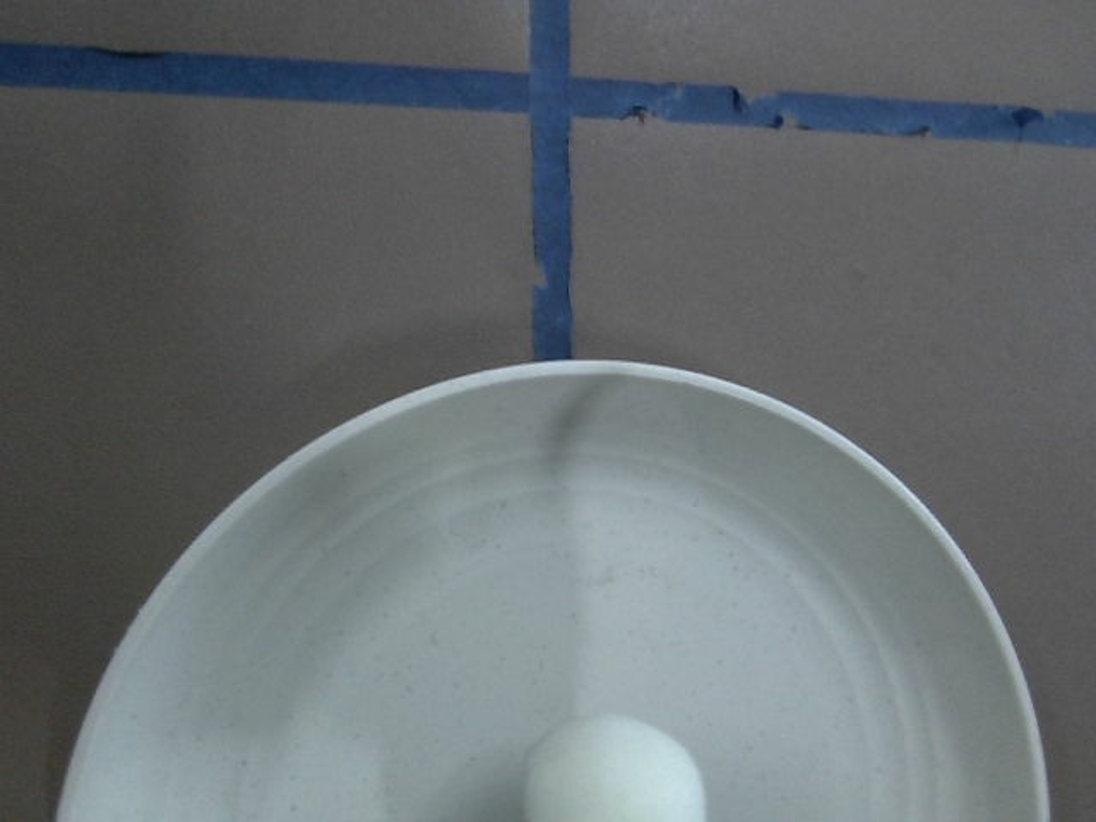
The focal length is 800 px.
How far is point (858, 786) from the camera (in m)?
0.187
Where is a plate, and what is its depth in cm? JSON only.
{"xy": [519, 548], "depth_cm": 18.2}
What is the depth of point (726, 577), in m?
0.189
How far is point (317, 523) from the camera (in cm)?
16.4
